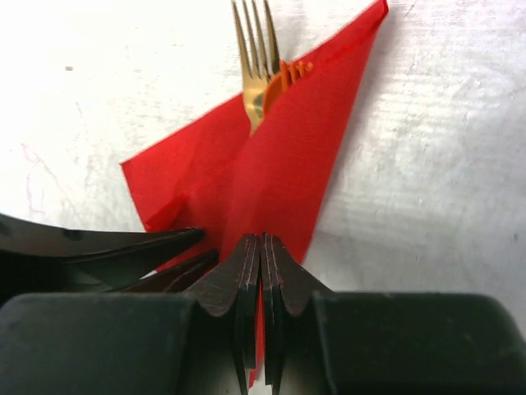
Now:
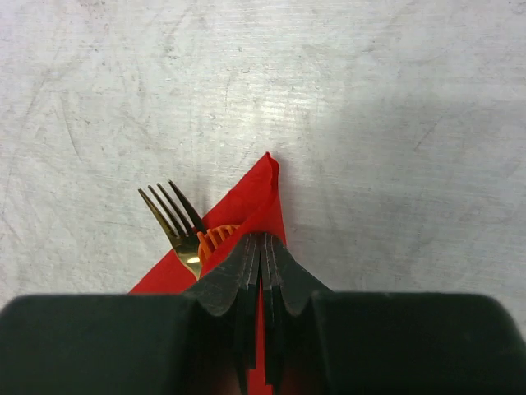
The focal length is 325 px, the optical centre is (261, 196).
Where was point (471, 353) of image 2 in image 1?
on the gripper
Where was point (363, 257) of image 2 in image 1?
[346, 142]
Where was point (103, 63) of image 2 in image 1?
out of view
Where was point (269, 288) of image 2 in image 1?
on the gripper
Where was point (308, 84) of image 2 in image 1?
out of view
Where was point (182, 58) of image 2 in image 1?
out of view
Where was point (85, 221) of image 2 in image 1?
[129, 116]
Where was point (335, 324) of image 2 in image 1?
on the gripper
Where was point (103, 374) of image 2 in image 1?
on the gripper
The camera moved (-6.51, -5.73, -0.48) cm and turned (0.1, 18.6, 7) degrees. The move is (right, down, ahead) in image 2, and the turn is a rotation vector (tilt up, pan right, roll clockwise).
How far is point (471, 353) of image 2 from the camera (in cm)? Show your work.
Same point in image 1: it moves with the camera, so can't triangulate
Depth ≈ 2.9 cm
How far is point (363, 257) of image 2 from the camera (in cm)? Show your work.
Same point in image 1: (346, 142)
Lens distortion: small
Corrected for the turn = (346, 142) rotated by (-0.1, -18.6, -7) degrees = (232, 141)
Disparity in x = 232 − 363 = -131 px
Pixels from centre = 232 − 261 = -29 px
Depth = (focal length × move right − pixels from centre × move ahead) ÷ disparity = (325 × (-6.51) − (-29) × (-0.48)) ÷ (-131) = (-2115.75 − 13.92) ÷ (-131) = -2129.67 ÷ (-131) = 16.3 cm
